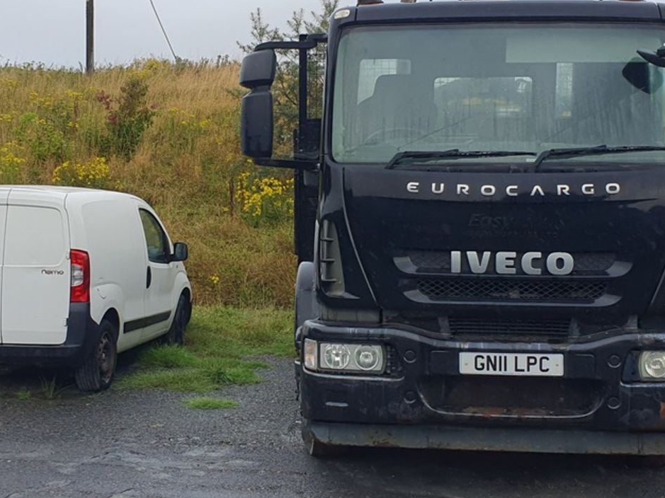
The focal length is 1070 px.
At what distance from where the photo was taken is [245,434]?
7933mm

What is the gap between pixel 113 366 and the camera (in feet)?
31.6

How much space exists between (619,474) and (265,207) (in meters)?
11.9

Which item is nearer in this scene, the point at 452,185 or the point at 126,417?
the point at 452,185

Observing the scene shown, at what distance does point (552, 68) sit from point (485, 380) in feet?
6.06

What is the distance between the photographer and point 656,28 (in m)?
6.32

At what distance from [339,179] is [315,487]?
6.26 ft

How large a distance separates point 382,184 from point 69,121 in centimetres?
1741

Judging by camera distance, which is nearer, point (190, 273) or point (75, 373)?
point (75, 373)

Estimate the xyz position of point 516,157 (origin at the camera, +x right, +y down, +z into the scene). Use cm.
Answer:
(103, -51, 600)

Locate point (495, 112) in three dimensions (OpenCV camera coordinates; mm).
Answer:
(936, -785, 6166)

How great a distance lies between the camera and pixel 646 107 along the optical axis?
6.18 m

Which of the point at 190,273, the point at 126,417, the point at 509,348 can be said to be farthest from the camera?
the point at 190,273

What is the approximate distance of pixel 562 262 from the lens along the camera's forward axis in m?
5.89

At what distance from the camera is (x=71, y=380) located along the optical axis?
978 cm

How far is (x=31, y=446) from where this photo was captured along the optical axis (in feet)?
24.6

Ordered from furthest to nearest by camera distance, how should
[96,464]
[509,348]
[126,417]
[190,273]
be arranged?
[190,273] → [126,417] → [96,464] → [509,348]

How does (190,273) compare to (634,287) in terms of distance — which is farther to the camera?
(190,273)

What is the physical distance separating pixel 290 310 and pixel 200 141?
325 inches

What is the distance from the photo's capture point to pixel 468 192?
588 cm

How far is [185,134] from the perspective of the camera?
22.3 metres

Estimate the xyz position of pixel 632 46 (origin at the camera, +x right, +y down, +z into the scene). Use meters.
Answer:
(1.75, -1.19, 6.28)

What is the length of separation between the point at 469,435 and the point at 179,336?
644 cm
